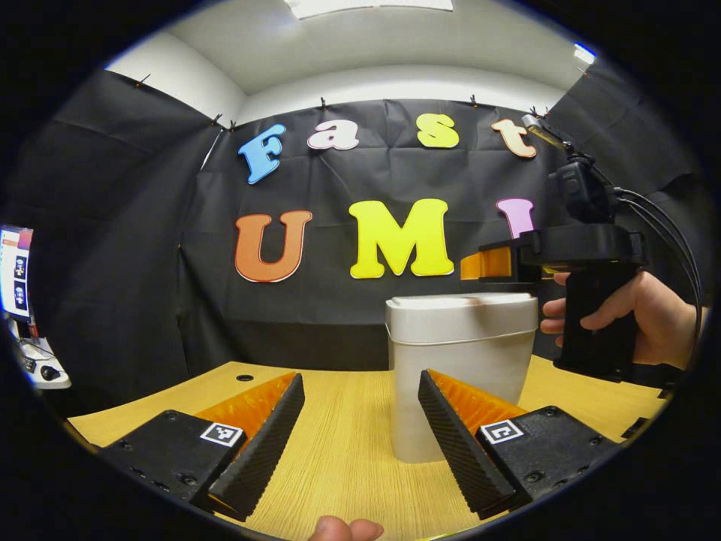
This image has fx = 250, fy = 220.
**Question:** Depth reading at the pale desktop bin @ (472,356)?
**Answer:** 21.6 centimeters

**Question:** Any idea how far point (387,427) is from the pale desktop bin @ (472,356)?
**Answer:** 27.0 centimeters

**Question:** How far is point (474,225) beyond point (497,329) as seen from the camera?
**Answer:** 50.9 centimeters

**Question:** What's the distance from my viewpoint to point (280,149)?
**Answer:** 84.1 centimeters

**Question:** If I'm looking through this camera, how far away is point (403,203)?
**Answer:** 77.2 centimeters

